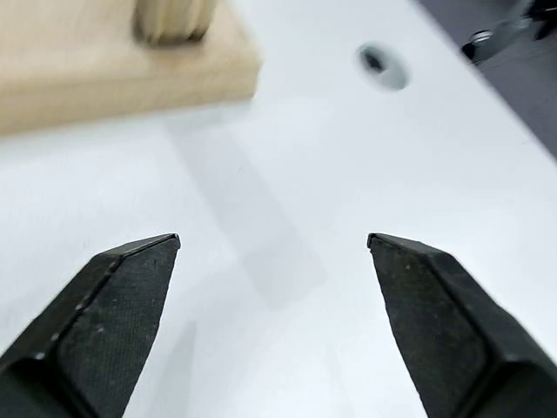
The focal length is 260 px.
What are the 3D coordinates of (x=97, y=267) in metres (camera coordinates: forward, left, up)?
(0.067, 0.045, -0.011)

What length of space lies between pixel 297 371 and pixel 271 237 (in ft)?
0.239

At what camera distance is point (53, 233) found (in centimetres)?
12.8

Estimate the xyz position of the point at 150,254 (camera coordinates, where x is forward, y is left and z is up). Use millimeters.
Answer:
(83, 39, -9)

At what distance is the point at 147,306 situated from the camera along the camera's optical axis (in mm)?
79

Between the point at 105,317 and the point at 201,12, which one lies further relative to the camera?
the point at 201,12

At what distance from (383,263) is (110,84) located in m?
0.162

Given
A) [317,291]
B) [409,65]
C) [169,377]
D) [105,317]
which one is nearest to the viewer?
[105,317]

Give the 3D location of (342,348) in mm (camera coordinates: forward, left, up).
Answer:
(144, -36, -67)

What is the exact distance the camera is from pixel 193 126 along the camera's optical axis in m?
0.174

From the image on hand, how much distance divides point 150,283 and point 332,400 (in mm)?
110

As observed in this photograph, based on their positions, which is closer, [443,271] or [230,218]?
[443,271]

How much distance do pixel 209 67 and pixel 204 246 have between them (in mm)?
109

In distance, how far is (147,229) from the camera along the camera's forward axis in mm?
142

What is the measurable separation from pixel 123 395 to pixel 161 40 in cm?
17.5

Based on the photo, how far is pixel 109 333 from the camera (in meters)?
0.061

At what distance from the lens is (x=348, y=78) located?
0.810 feet

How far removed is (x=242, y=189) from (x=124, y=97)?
0.084m

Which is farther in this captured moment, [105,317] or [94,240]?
[94,240]

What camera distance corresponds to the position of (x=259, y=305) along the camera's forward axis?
14.2 centimetres

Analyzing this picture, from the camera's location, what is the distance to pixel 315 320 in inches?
5.79

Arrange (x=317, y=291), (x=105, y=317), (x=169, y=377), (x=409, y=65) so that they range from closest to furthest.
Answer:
(x=105, y=317) → (x=169, y=377) → (x=317, y=291) → (x=409, y=65)

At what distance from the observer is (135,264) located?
0.074 metres
